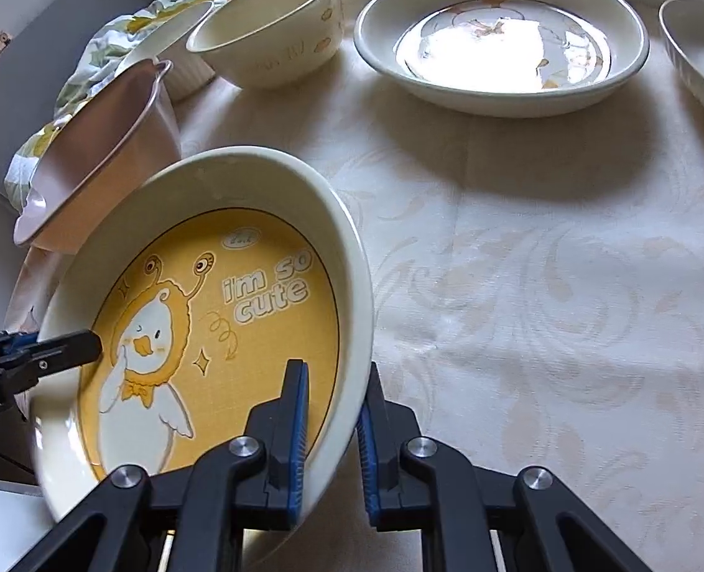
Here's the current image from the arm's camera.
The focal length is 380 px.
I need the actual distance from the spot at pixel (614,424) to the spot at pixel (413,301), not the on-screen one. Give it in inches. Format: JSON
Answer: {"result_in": 3.1}
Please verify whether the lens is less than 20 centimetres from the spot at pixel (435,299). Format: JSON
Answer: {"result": true}
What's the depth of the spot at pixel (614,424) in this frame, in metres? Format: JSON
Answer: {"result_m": 0.089}
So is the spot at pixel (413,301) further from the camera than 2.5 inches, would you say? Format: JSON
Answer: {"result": true}
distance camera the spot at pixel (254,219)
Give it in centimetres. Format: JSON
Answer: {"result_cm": 16.5}
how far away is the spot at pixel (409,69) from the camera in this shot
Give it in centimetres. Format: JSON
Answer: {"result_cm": 18.0}
